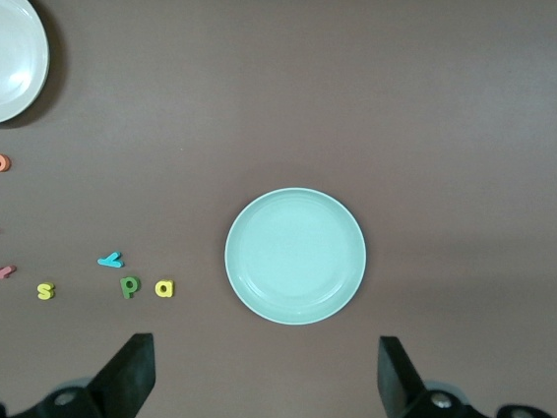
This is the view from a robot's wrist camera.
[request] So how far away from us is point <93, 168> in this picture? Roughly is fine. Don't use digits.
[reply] Five hundred sixty-two millimetres.
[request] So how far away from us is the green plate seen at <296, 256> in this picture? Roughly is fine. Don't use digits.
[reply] Five hundred fifty-seven millimetres.
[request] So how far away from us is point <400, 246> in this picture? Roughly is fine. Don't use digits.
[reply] Five hundred fifty-one millimetres.
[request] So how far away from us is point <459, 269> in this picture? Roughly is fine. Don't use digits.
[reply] Five hundred fifty millimetres.
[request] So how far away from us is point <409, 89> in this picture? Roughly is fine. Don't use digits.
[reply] Five hundred twenty-one millimetres.
